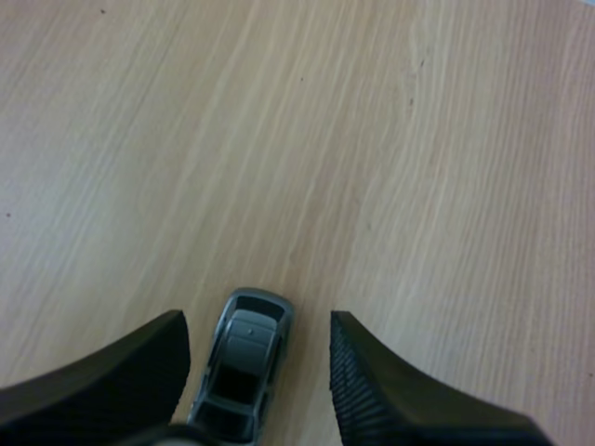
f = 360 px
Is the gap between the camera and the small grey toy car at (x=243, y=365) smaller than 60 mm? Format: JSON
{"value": false}
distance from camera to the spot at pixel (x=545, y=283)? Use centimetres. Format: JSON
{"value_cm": 16.2}
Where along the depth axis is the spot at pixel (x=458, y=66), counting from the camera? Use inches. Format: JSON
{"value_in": 7.0}
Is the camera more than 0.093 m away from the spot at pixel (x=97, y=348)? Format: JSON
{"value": true}
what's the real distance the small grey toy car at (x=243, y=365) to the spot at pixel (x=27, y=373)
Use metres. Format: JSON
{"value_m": 0.083}
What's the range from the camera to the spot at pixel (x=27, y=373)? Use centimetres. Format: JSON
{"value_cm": 13.2}
